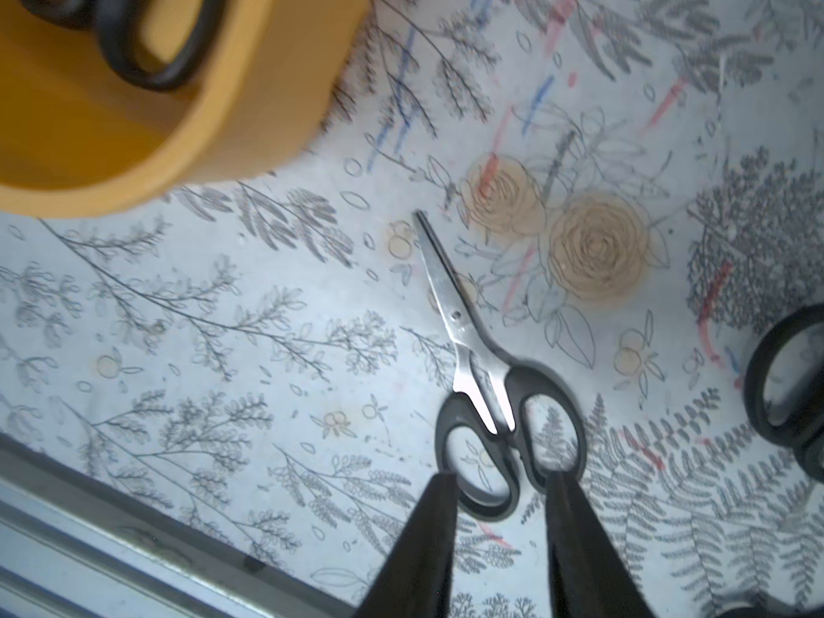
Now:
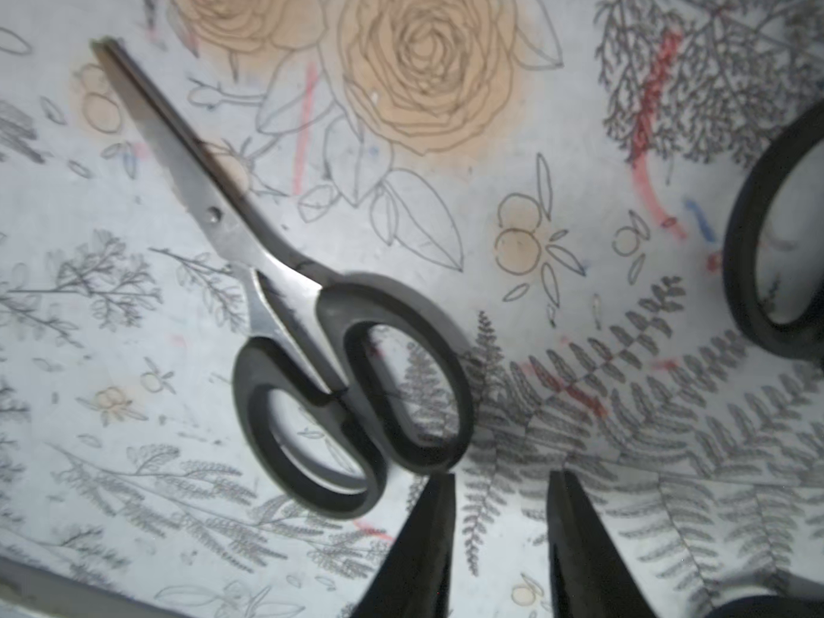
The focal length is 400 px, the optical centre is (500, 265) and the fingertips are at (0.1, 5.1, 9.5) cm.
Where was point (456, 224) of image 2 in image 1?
[594, 341]
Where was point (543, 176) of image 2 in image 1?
[649, 322]
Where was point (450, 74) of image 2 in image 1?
[607, 262]
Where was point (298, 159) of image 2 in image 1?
[510, 291]
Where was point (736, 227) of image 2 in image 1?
[754, 369]
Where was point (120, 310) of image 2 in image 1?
[365, 361]
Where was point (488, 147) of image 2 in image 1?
[621, 302]
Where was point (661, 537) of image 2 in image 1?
[688, 559]
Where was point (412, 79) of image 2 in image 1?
[586, 260]
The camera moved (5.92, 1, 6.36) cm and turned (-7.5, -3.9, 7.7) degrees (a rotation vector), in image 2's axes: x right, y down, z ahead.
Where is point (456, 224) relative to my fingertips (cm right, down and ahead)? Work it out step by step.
In image 1: (594, 341)
Lens distortion: small
Without the rotation = (594, 341) rotated by (7.5, 3.9, -7.7) degrees = (628, 274)
Shift in x = 628 − 456 = 172 px
Pixels from centre = 628 − 500 = 128 px
Depth = (focal length × move right − pixels from centre × move ahead) ÷ shift = (400 × 5.92 − 128 × 6.36) ÷ 172 = (2368 − 814.08) ÷ 172 = 1553.92 ÷ 172 = 9.0 cm
Right of the camera = (x − centre x) × depth ÷ focal length = (456 − 500) × 9.0 ÷ 400 = -1.0 cm
Down from the camera = (y − centre y) × depth ÷ focal length = (224 − 265) × 9.0 ÷ 400 = -0.9 cm
From the fingertips = (right, down, depth) − fingertips = (-1.0, -0.9, 9.0) − (0.1, 5.1, 9.5) = (-1.1, -6.0, -0.5) cm
Is that point where the fingertips would close? no
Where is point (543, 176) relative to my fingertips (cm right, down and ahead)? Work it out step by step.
In image 1: (649, 322)
Lens distortion: small
Without the rotation = (649, 322) rotated by (7.5, 3.9, -7.7) degrees = (683, 248)
Shift in x = 683 − 543 = 140 px
Pixels from centre = 683 − 500 = 183 px
Depth = (focal length × move right − pixels from centre × move ahead) ÷ shift = (400 × 5.92 − 183 × 6.36) ÷ 140 = (2368 − 1163.88) ÷ 140 = 1204.12 ÷ 140 = 8.6 cm
Right of the camera = (x − centre x) × depth ÷ focal length = (543 − 500) × 8.6 ÷ 400 = 0.9 cm
Down from the camera = (y − centre y) × depth ÷ focal length = (176 − 265) × 8.6 ÷ 400 = -1.9 cm
From the fingertips = (right, down, depth) − fingertips = (0.9, -1.9, 8.6) − (0.1, 5.1, 9.5) = (0.8, -7.0, -0.9) cm
Is that point where the fingertips would close? no
